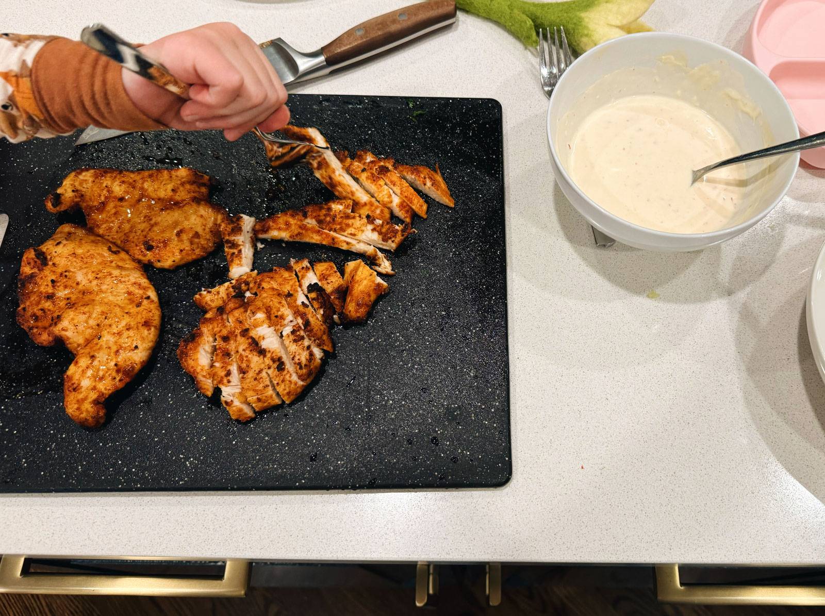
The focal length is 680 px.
In the actual world, the grilled chicken breast at (89,315) is how far from the silver dinner fork at (550,78)? Reply in plain English. Answer: I'd say 44.5 centimetres.
depth of the silver dinner fork at (550,78)
Reply in plain English. Answer: Roughly 62.1 centimetres.
Give me the range from the camera to the point at (252,465). Reply in plain English. Answer: Roughly 51.3 centimetres.
Depth reading at the sliced chicken breast at (317,236)? Reply in plain English. Answer: Somewhere near 56.3 centimetres.
